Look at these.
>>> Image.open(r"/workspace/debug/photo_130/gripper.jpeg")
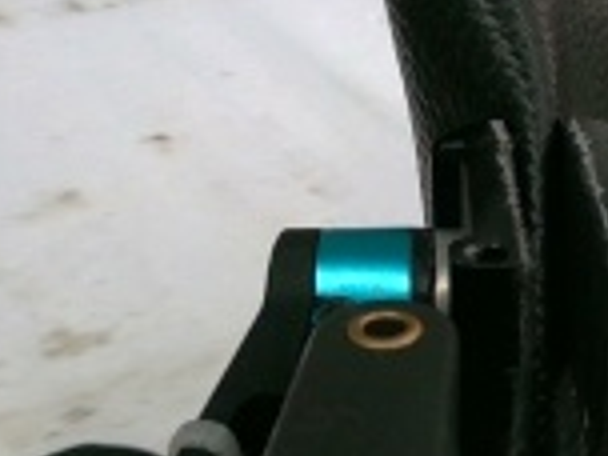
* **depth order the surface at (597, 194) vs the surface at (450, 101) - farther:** The surface at (450, 101).
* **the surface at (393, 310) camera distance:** 8 centimeters.
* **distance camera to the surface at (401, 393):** 7 centimeters.
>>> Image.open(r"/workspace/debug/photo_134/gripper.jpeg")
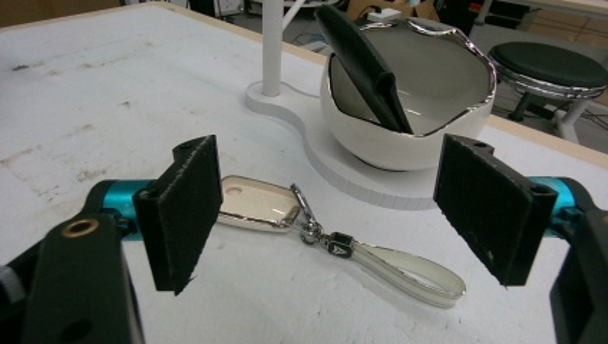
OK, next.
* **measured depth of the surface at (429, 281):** 20 centimeters.
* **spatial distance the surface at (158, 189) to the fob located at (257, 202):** 16 centimeters.
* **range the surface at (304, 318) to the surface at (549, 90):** 100 centimeters.
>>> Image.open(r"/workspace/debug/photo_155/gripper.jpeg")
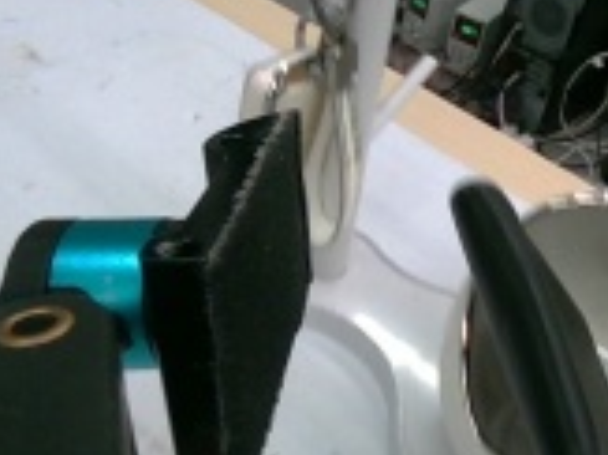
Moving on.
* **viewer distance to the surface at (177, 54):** 53 centimeters.
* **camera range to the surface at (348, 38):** 30 centimeters.
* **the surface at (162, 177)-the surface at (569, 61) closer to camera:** The surface at (162, 177).
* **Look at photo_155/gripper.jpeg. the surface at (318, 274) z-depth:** 37 centimeters.
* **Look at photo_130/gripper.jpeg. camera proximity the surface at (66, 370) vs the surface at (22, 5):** The surface at (66, 370).
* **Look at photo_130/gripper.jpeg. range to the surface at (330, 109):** 42 centimeters.
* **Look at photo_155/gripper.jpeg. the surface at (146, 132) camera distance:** 46 centimeters.
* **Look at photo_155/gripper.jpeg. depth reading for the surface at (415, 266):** 39 centimeters.
